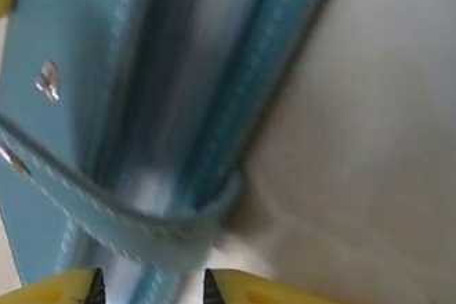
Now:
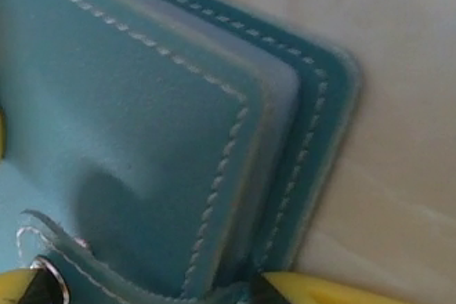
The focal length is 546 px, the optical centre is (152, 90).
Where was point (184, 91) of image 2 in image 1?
moved
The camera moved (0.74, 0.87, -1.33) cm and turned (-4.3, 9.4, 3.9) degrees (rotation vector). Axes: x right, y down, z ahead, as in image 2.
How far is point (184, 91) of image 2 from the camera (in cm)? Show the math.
In image 1: it moved, so can't triangulate
Depth by eye ≈ 7.9 cm
